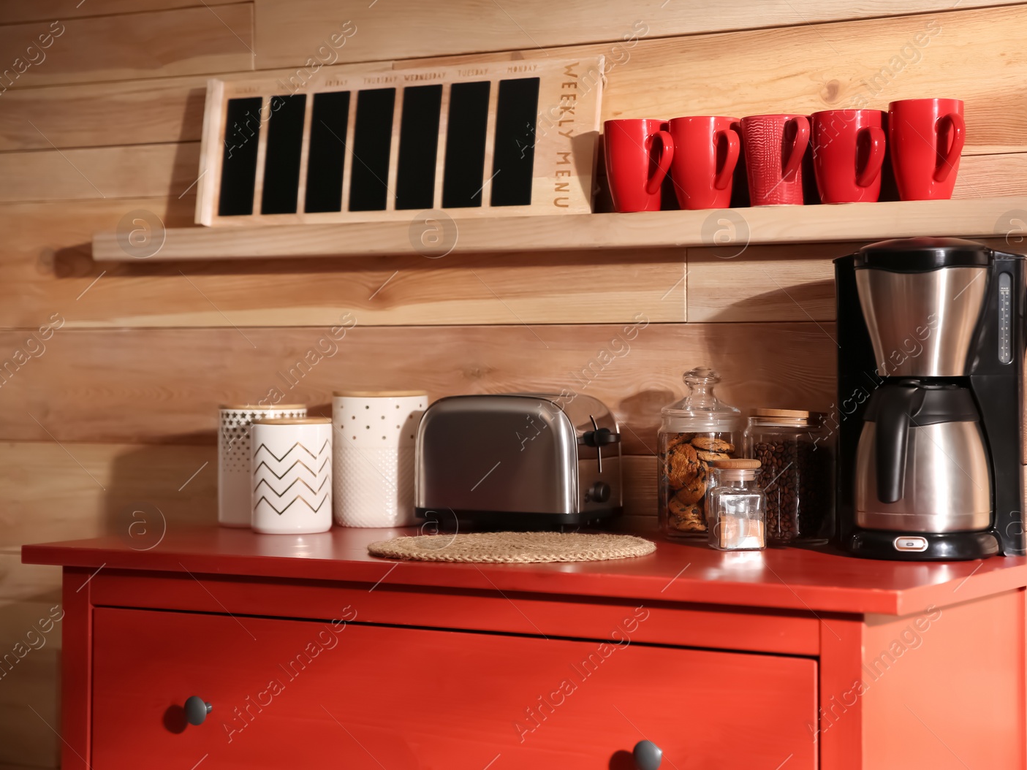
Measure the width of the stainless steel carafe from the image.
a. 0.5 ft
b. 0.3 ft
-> a. 0.5 ft
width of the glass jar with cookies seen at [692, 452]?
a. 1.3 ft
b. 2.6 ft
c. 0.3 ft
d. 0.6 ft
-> c. 0.3 ft
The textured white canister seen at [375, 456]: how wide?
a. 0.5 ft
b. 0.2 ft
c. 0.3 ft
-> c. 0.3 ft
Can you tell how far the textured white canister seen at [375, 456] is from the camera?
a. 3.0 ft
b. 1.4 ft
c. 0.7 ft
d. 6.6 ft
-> d. 6.6 ft
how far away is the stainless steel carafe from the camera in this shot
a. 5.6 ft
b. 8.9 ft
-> a. 5.6 ft
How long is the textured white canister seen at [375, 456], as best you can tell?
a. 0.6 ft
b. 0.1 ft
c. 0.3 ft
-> a. 0.6 ft
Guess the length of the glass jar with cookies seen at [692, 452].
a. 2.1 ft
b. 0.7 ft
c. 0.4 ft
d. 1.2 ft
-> b. 0.7 ft
